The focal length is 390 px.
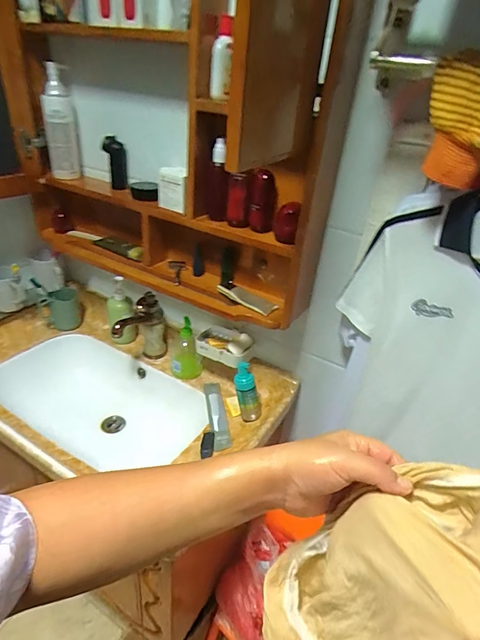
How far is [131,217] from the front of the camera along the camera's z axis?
1041 millimetres

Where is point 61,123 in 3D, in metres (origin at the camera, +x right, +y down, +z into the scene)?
(-0.428, -0.471, 0.944)

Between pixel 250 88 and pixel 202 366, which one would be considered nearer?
pixel 250 88

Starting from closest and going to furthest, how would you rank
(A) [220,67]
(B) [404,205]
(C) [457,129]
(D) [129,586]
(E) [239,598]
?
(C) [457,129] → (B) [404,205] → (A) [220,67] → (E) [239,598] → (D) [129,586]

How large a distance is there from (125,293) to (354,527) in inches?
38.99

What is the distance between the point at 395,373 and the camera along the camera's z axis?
0.69 metres

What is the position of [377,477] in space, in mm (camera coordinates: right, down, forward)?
(109, 125, 313)

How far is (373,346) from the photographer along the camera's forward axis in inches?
28.52

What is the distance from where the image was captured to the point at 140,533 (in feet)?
1.05

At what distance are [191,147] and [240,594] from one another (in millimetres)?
1095

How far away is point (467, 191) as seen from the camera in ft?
1.77

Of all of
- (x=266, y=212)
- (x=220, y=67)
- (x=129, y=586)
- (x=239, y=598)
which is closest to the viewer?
(x=220, y=67)

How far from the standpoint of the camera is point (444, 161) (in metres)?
0.49

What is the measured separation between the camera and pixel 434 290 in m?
0.60

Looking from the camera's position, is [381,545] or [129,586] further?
[129,586]

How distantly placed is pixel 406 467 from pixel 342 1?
0.59m

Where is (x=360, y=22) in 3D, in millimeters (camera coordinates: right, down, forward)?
(178, -441, 581)

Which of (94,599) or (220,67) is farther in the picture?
(94,599)

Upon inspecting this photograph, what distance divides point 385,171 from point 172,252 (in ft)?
1.95

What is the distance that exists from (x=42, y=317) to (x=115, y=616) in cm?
94.5

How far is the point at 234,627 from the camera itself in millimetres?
1010

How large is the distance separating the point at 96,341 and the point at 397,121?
38.51 inches

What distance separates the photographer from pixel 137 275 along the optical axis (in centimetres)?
98.6
